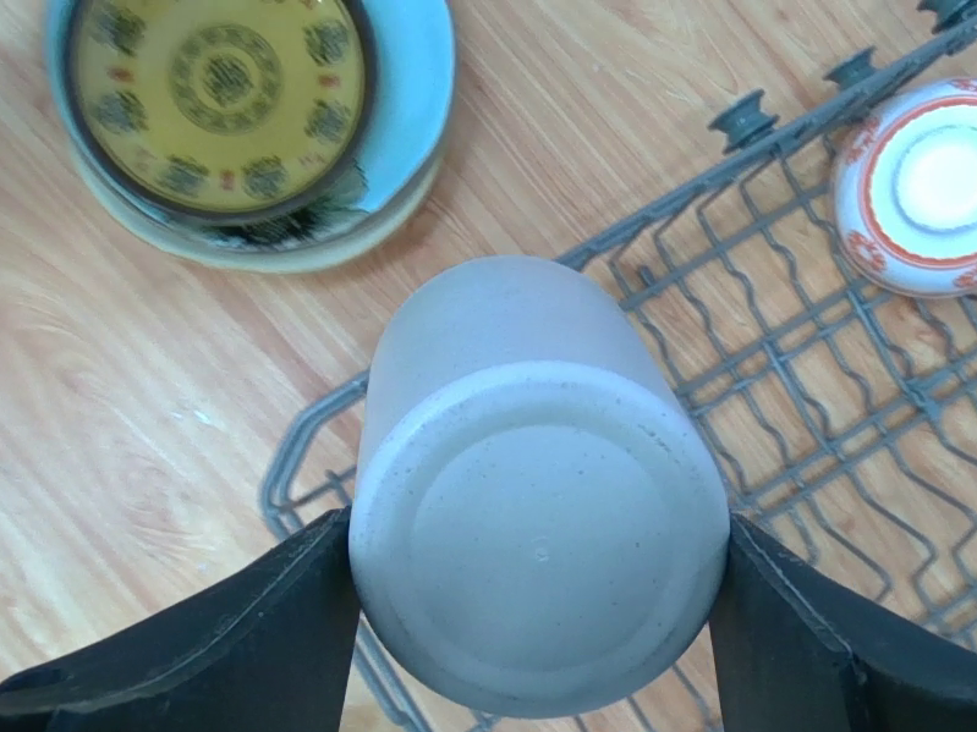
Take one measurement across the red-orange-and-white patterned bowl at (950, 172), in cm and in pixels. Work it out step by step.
Physical size ≈ 10.4 cm
Edge pixels: (950, 80), (950, 296)
Apparent size = 296 - 80 = 216 px
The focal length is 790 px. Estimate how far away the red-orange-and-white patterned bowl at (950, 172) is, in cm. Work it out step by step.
Depth = focal length * physical size / apparent size = 790 * 10.4 / 216 = 38.0 cm
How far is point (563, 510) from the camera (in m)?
0.12
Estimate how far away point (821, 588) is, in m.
0.10
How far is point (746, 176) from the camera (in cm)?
44.5
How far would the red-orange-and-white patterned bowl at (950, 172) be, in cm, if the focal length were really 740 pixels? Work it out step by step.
Depth = focal length * physical size / apparent size = 740 * 10.4 / 216 = 35.6 cm
